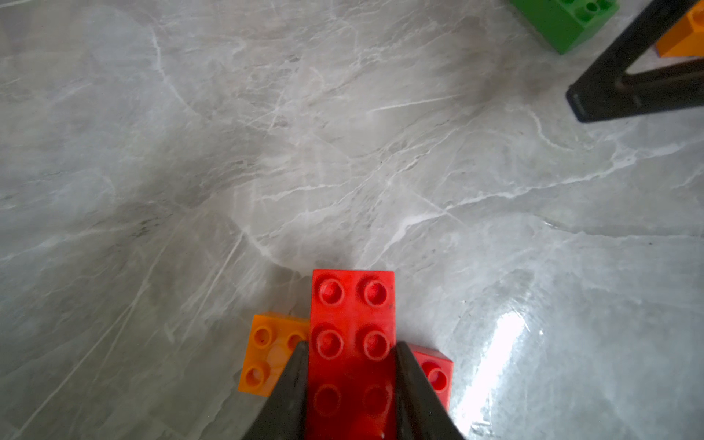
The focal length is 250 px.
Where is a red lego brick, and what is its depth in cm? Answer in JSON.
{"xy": [350, 410], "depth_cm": 8.2}
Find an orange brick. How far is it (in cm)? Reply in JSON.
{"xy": [277, 332], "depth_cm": 12.1}
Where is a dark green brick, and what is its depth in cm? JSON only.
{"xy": [568, 22], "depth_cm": 16.5}
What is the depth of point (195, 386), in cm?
13.3
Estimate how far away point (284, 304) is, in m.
0.141
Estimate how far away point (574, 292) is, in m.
0.140
